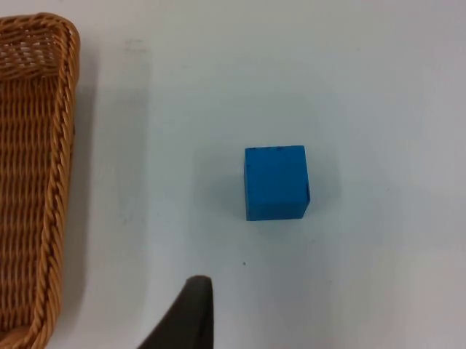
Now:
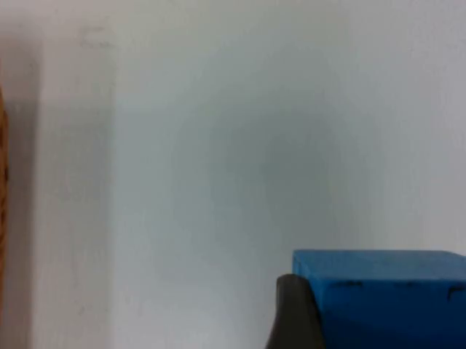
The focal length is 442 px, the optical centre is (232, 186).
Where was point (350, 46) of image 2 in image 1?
[315, 48]
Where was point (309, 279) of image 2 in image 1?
on the gripper
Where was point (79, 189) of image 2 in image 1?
[124, 141]
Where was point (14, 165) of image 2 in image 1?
[78, 126]
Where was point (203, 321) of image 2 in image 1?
[213, 227]
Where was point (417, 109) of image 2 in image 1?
[363, 87]
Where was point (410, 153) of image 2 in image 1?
[359, 115]
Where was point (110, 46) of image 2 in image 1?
[147, 51]
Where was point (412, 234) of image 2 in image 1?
[363, 167]
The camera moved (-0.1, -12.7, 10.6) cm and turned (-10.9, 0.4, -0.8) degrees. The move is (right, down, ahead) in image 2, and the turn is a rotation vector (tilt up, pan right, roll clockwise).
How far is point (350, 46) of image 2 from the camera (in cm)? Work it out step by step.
In image 1: (315, 48)
Lens distortion: small
With the camera's turn undone = (315, 48) rotated by (10.9, -0.4, 0.8) degrees = (321, -50)
Disparity in y = -50 − 46 = -96 px
Pixels from centre = -50 − 186 = -236 px
Depth = (focal length × move down − pixels from centre × move ahead) ÷ disparity = (442 × (-12.7) − (-236) × 10.6) ÷ (-96) = (-5613.4 − (-2501.6)) ÷ (-96) = -3111.8 ÷ (-96) = 32.4 cm
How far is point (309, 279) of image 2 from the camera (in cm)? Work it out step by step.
In image 1: it moves with the camera, so can't triangulate
Depth ≈ 10.7 cm
